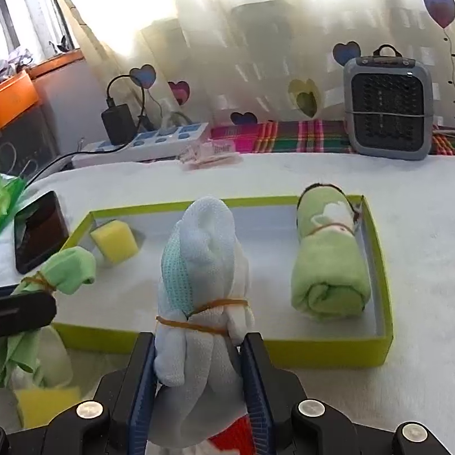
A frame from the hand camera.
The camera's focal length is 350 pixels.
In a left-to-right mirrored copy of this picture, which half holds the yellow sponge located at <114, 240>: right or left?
Right
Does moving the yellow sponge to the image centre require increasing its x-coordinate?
Yes
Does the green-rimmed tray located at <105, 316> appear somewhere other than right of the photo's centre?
Yes
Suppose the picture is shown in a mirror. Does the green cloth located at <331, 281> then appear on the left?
Yes
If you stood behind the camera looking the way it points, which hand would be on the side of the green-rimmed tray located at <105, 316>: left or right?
Left
